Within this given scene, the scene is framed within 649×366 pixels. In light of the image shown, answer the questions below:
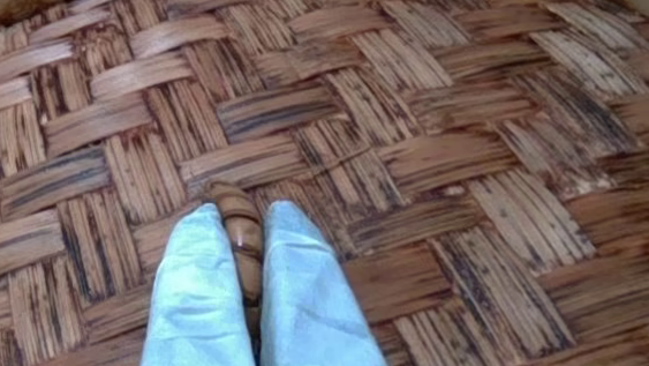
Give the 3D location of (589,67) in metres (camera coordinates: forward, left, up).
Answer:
(0.196, -0.062, 0.027)

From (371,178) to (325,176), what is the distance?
0.034 feet

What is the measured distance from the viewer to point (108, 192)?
17.2 centimetres

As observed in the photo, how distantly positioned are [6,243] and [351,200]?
3.14 inches

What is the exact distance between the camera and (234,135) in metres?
0.183

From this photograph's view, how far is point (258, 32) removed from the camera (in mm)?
207

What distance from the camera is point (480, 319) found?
0.151 meters

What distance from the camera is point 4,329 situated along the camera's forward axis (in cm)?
14.8

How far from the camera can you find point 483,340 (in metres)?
0.148

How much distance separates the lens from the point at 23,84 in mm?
195

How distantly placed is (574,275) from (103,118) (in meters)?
0.116

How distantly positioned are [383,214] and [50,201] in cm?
7.8

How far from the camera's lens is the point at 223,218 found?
0.490 feet

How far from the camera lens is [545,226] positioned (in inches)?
6.57

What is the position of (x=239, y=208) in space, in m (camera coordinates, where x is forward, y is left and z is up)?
(0.154, 0.018, -0.005)

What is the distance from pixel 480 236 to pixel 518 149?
0.027m

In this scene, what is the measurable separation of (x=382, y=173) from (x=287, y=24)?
58 millimetres

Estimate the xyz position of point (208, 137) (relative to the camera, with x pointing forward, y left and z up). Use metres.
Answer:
(0.183, 0.029, 0.011)
